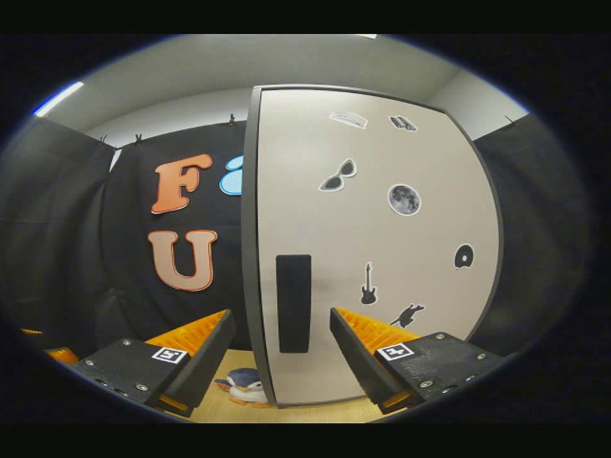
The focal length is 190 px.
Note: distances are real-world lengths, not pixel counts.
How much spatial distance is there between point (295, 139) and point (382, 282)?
21.6 cm

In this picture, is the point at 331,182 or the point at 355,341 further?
the point at 331,182

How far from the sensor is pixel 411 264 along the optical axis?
8.27 inches

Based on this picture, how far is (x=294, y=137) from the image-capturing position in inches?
8.16

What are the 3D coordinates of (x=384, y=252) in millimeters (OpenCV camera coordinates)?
(92, 29, 208)

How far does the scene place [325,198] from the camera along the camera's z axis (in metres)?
0.206

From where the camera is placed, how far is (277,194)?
7.96 inches

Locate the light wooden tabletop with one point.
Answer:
(316, 413)

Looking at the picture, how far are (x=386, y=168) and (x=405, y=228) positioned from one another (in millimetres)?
86

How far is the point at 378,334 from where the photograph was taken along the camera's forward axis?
0.309 feet

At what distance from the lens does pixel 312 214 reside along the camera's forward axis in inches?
8.02

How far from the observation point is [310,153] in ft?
0.680

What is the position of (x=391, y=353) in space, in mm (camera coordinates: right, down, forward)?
(45, 64, 64)

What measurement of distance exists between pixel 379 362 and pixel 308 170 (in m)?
0.205

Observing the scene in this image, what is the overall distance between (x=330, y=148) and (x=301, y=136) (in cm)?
3.8

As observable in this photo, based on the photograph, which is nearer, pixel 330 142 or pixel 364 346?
pixel 364 346

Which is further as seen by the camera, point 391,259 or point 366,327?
point 391,259

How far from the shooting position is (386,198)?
0.693 ft
